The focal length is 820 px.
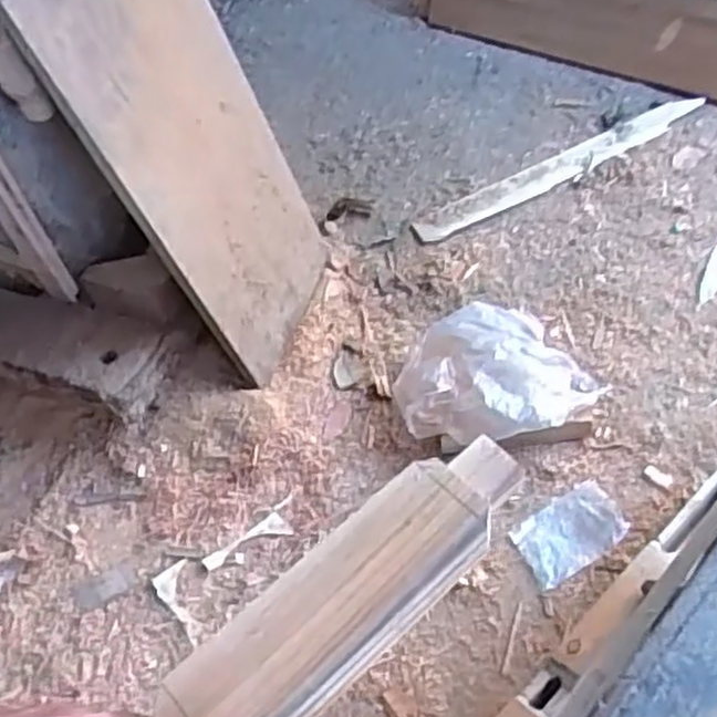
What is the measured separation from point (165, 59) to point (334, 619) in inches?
27.50

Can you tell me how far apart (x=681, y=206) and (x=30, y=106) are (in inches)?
34.86

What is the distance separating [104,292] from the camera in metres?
1.011

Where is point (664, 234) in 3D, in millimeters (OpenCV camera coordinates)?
(440, -179, 1171)

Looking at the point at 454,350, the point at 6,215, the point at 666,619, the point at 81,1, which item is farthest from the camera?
the point at 454,350

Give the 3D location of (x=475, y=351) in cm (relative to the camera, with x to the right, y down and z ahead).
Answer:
(14.2, -0.9, 99.3)

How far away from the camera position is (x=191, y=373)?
1.063 meters

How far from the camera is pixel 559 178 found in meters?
1.259

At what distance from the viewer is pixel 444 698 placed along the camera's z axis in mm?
825

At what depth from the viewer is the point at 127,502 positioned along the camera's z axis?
100.6 centimetres

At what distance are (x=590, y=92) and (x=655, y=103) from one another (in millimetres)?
108

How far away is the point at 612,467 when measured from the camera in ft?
3.183

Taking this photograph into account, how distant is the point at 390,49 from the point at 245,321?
2.547 feet

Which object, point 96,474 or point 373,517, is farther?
point 96,474

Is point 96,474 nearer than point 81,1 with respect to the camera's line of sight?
No

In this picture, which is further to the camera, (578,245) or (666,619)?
(578,245)

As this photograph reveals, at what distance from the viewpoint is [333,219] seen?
1.263 metres

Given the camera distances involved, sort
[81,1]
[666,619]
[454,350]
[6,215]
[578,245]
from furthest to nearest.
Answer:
[578,245]
[454,350]
[6,215]
[81,1]
[666,619]

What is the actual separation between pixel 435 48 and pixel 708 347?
2.563 ft

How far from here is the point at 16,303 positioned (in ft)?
3.692

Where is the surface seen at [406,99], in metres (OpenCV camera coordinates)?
(0.084, -0.452, 1.427)

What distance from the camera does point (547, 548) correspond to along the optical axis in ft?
3.002

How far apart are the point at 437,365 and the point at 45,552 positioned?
1.705ft
